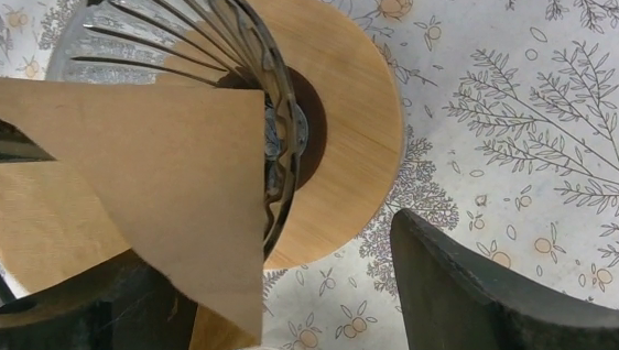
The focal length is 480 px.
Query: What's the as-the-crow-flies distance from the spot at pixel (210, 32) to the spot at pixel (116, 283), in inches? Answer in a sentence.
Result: The distance of the spot at pixel (210, 32) from the spot at pixel (116, 283) is about 4.1 inches.
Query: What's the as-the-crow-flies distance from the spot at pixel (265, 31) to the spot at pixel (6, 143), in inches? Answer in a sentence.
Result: The distance of the spot at pixel (265, 31) from the spot at pixel (6, 143) is about 2.9 inches.
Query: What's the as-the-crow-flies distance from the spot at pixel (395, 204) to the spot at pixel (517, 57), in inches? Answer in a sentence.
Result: The distance of the spot at pixel (395, 204) from the spot at pixel (517, 57) is about 4.3 inches.
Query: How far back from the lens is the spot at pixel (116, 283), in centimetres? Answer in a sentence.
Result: The spot at pixel (116, 283) sits 8.7 centimetres from the camera.
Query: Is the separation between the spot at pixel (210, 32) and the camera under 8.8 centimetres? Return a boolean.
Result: false
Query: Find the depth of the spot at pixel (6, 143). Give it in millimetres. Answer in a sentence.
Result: The z-distance from the camera to the spot at pixel (6, 143) is 123 millimetres.
